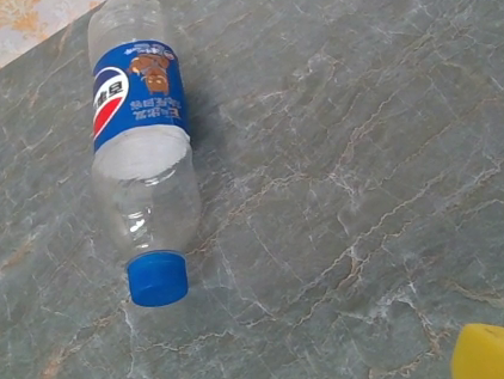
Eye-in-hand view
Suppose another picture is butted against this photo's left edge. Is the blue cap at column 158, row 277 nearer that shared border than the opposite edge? yes
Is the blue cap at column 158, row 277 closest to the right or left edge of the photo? left
